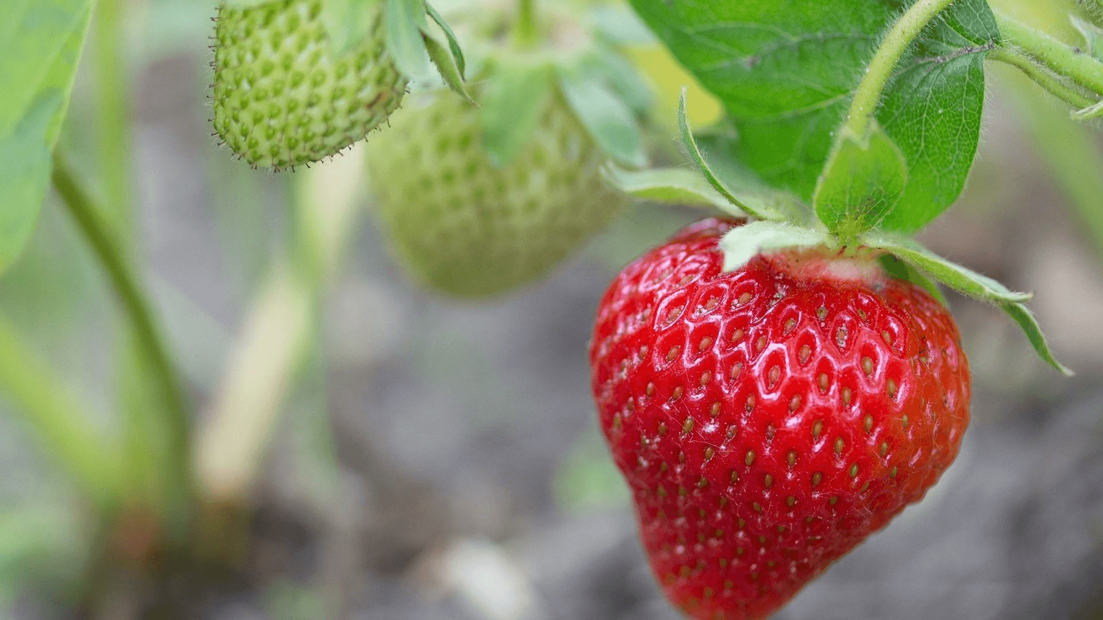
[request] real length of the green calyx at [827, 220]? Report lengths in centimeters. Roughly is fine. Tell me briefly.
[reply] About 4 cm.
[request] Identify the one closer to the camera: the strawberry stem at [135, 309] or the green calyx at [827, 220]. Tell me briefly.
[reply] That would be the green calyx.
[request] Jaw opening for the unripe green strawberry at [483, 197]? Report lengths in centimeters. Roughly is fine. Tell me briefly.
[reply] About 2 cm across.
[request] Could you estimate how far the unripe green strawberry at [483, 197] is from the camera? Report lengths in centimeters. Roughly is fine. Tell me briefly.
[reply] Looks like 17 cm.
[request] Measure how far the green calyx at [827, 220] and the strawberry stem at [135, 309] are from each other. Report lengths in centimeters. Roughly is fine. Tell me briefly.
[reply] Somewhere around 8 cm.
